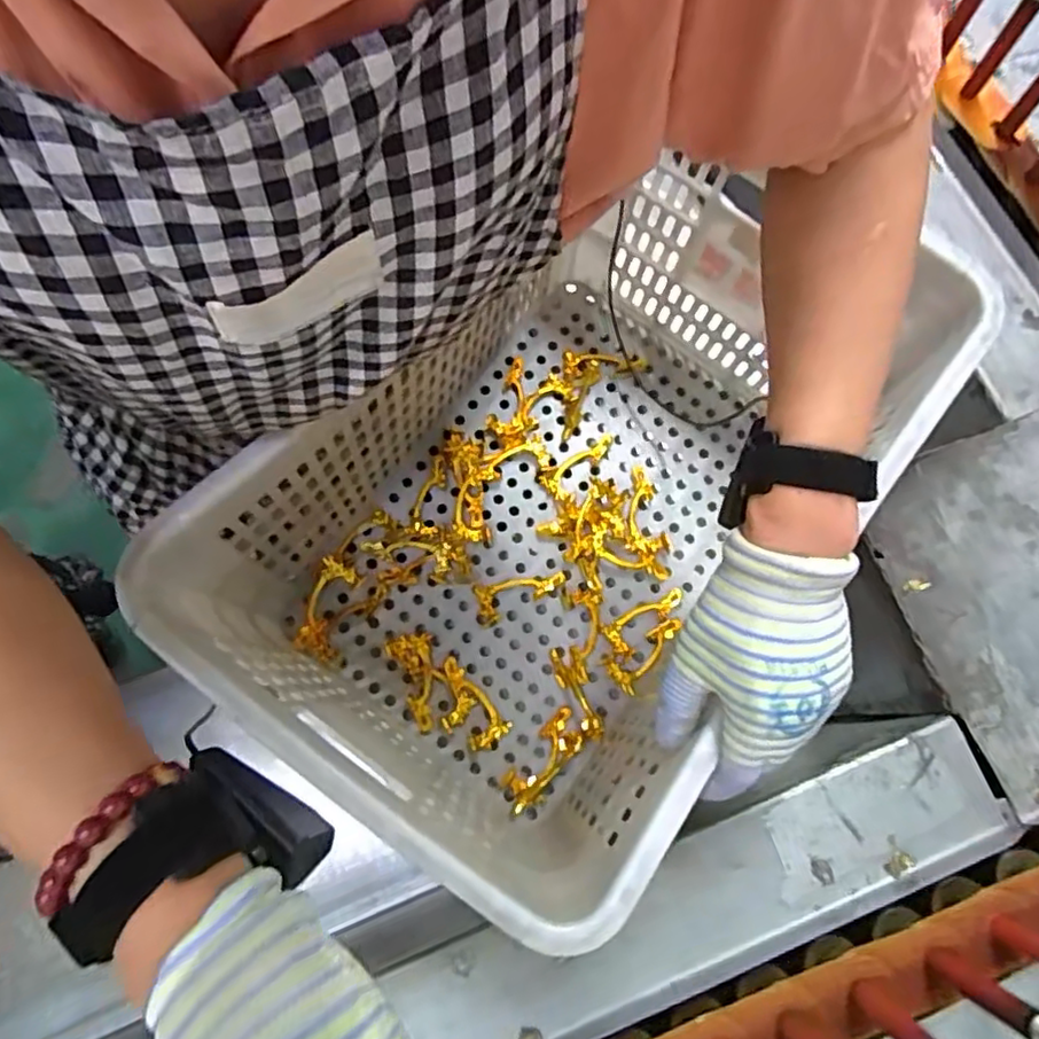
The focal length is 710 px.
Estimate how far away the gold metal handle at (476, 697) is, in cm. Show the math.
Edge pixels: (439, 670), (501, 741)
True size ≈ 8.7 cm
Size in pixels = √((501 - 439)² + (741 - 670)²) = 94 px
Distance = focal length · true size / size in pixels = 710 · 8.7 / 94 = 65.7 cm
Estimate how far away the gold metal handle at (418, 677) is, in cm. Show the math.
Edge pixels: (418, 633), (423, 733)
True size ≈ 9.2 cm
Size in pixels = √((423 - 418)² + (733 - 633)²) = 100 px
Distance = focal length · true size / size in pixels = 710 · 9.2 / 100 = 65.3 cm
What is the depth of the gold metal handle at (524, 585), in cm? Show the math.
Edge pixels: (473, 593), (567, 578)
True size ≈ 9.2 cm
Size in pixels = √((567 - 473)² + (593 - 578)²) = 95 px
Distance = focal length · true size / size in pixels = 710 · 9.2 / 95 = 68.8 cm
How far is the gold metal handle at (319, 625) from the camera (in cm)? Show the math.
Edge pixels: (344, 559), (311, 658)
True size ≈ 9.7 cm
Size in pixels = √((344 - 311)² + (658 - 559)²) = 104 px
Distance = focal length · true size / size in pixels = 710 · 9.7 / 104 = 66.2 cm
